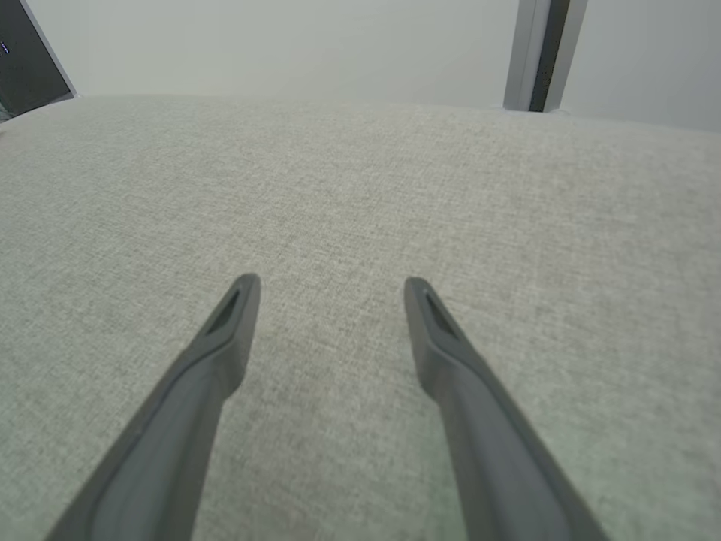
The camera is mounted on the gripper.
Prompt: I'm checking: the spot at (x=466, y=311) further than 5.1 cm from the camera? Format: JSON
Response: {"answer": true}

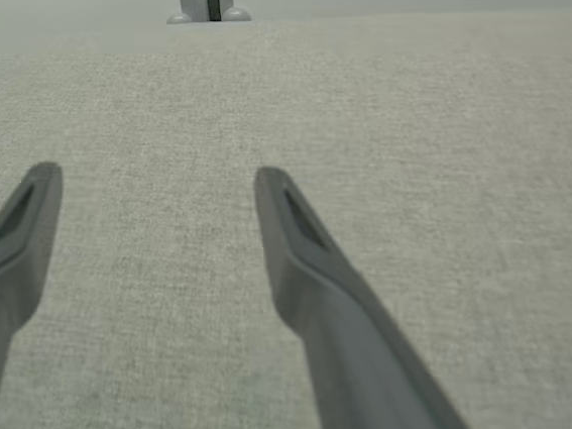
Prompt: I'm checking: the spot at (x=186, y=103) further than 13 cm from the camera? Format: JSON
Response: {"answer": true}

